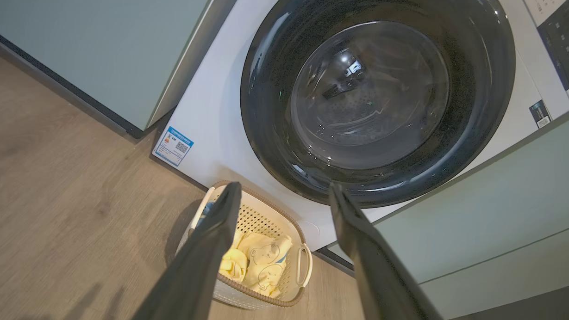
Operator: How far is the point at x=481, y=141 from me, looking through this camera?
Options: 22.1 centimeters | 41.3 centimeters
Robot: 41.3 centimeters
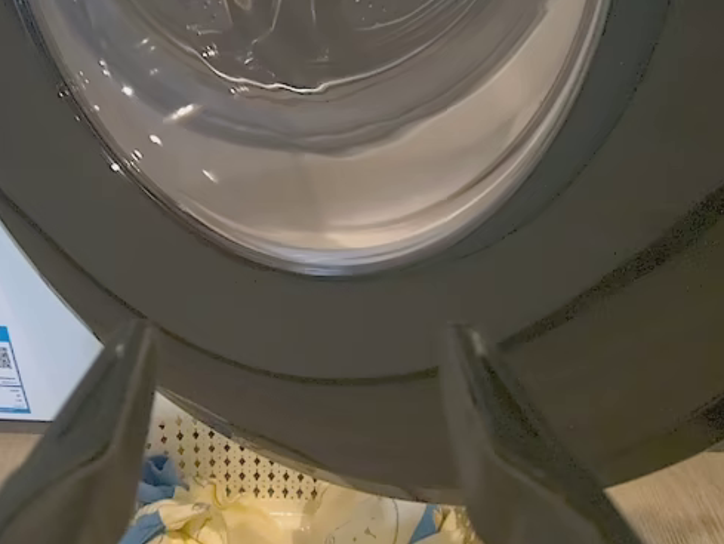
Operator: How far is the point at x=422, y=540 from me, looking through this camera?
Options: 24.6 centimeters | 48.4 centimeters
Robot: 48.4 centimeters
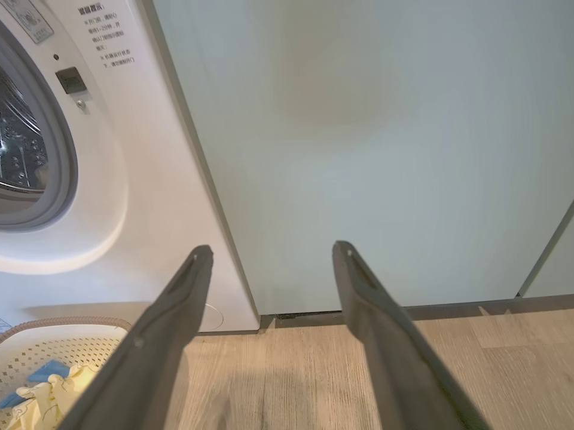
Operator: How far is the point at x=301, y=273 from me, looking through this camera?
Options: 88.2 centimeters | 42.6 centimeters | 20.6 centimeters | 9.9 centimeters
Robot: 42.6 centimeters
